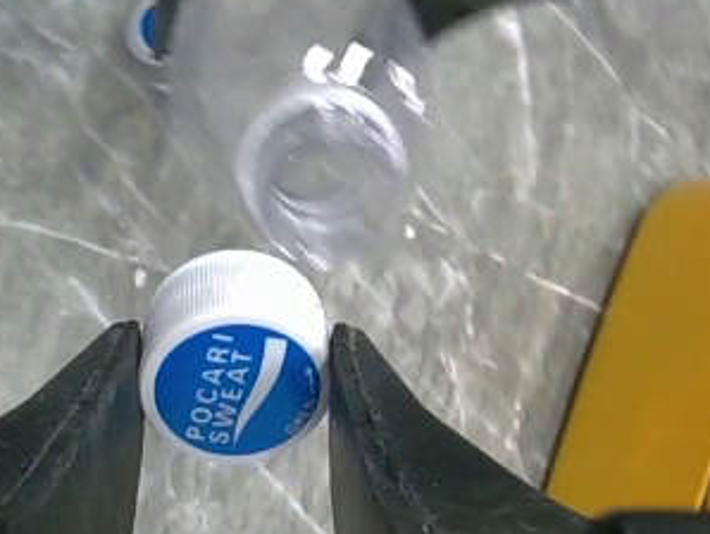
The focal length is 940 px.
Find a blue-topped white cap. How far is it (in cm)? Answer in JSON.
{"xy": [237, 334], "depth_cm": 13.3}
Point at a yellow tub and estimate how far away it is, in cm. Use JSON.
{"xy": [696, 280], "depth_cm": 46.4}
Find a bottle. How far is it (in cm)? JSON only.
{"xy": [294, 58], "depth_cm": 18.3}
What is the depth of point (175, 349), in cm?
13.4
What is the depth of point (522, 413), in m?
0.52
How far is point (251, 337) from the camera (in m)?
0.13
